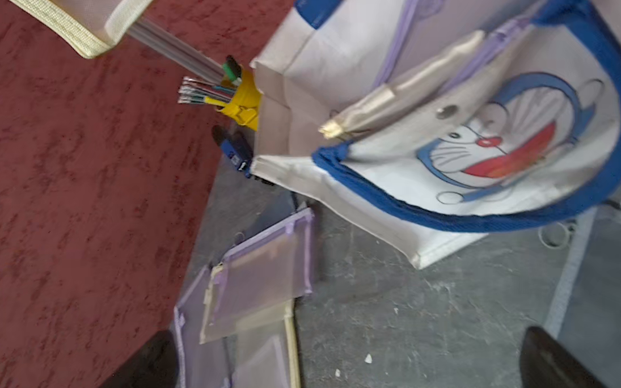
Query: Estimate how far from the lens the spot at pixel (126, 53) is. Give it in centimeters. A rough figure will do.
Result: 84
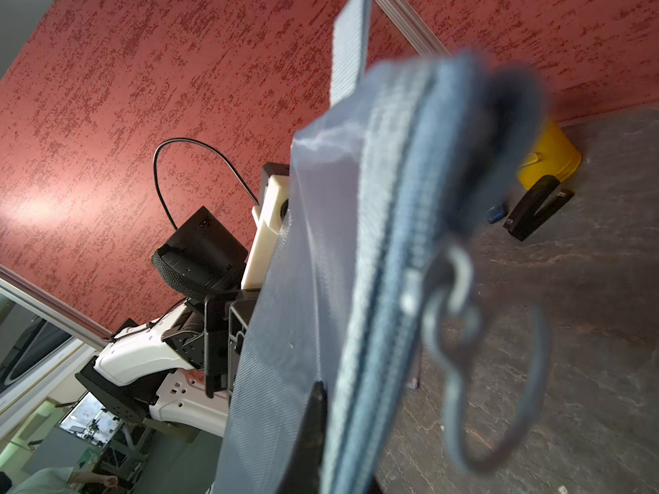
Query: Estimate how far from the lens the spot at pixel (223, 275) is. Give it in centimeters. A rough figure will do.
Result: 25
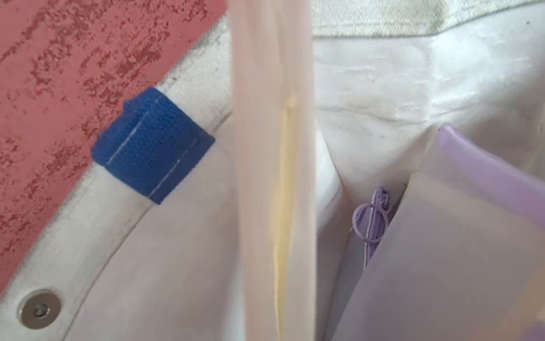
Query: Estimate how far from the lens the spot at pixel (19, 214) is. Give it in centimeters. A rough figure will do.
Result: 24
